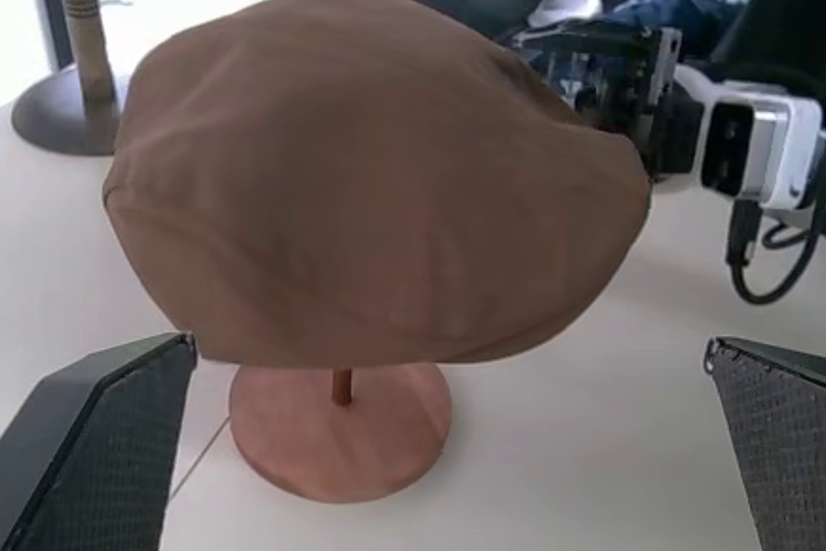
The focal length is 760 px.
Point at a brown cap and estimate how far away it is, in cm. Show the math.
Position in the image: (348, 185)
Edges: (109, 175), (644, 175)
Span in the image = 644 - 109 = 535 px
Physical span ~ 20.9 cm
Distance = focal length * physical span / span in the image = 760 * 20.9 / 535 = 29.7 cm
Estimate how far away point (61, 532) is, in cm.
6.6
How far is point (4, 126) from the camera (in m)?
0.69
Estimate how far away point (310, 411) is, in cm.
45.2
